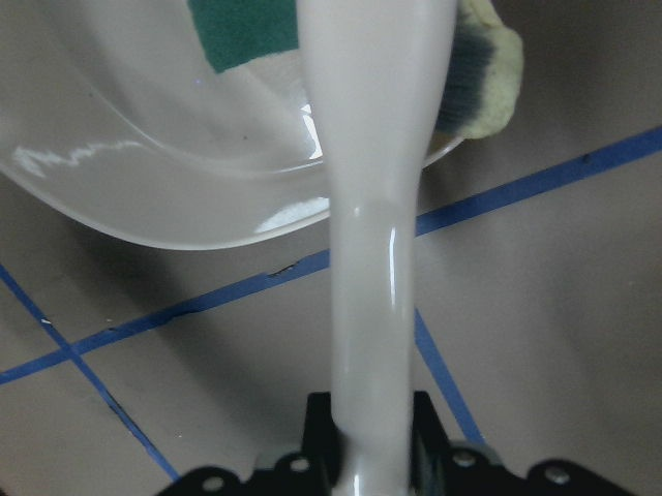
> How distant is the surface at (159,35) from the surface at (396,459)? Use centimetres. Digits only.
19.5
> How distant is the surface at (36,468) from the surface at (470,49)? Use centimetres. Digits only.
48.8
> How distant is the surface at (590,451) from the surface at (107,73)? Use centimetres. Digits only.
32.2
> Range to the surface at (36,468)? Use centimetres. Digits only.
42.5
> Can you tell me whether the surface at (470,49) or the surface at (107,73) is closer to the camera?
surface at (470,49)
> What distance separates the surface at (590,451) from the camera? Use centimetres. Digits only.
27.0
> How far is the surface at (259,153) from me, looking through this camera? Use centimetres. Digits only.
22.6
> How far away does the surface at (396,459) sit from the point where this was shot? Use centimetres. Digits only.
13.2
